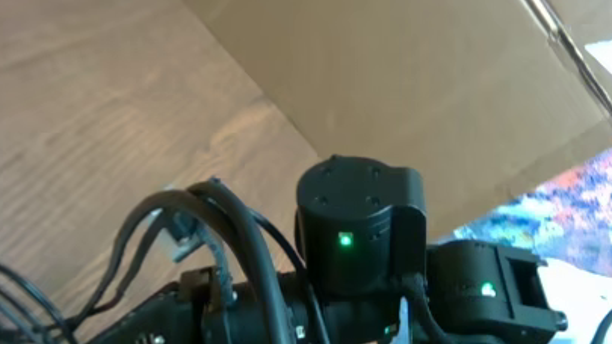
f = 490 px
Find the real distance, not the image one, between the spot at pixel (x=550, y=47) and the spot at pixel (x=431, y=267). Use a full sentence. The spot at pixel (x=431, y=267) lies at a distance from the spot at pixel (x=550, y=47) of about 24.5 in.
does the spot at pixel (x=118, y=88) exceed 40 in in distance from the camera No.
The spot at pixel (x=431, y=267) is how far from the camera? Use a full sentence. In camera coordinates, the spot at pixel (x=431, y=267) has a depth of 12.2 in.
